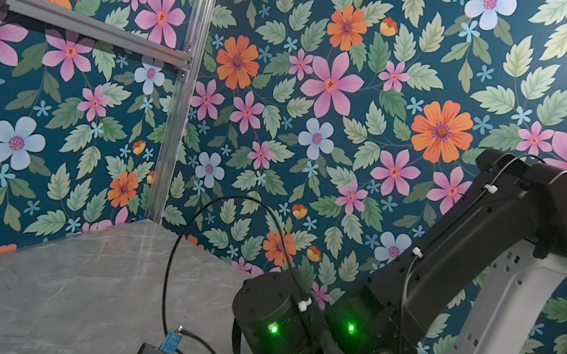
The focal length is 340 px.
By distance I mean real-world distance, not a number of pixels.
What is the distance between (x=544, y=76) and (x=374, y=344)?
1.970ft

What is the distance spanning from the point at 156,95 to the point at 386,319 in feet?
2.478

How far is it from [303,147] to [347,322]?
52.9 centimetres

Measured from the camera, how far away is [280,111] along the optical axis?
0.836 metres

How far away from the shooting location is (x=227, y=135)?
0.898 metres

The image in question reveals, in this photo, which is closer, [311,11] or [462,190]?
[462,190]

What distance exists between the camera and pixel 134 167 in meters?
0.886

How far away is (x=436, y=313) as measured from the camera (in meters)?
0.325

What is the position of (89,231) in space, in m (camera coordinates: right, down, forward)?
(-0.442, 0.119, 0.823)

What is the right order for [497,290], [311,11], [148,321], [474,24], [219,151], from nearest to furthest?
[497,290], [148,321], [474,24], [311,11], [219,151]

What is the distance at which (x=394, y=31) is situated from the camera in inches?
28.21

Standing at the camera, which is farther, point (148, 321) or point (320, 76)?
point (320, 76)

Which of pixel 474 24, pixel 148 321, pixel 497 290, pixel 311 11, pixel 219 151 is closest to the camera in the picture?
pixel 497 290

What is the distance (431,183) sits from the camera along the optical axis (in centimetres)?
71.0

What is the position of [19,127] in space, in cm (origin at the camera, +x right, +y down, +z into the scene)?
(-44.9, -7.9, 62.4)

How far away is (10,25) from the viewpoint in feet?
1.859

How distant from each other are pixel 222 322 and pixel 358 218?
356 mm

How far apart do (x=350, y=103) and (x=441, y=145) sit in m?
0.214

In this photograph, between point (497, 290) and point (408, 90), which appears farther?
point (408, 90)

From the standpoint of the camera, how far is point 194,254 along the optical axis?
0.826m

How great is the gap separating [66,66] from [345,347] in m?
0.661

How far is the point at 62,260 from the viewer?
2.170ft

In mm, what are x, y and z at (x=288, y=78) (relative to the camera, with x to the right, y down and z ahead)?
(13, -217, 823)
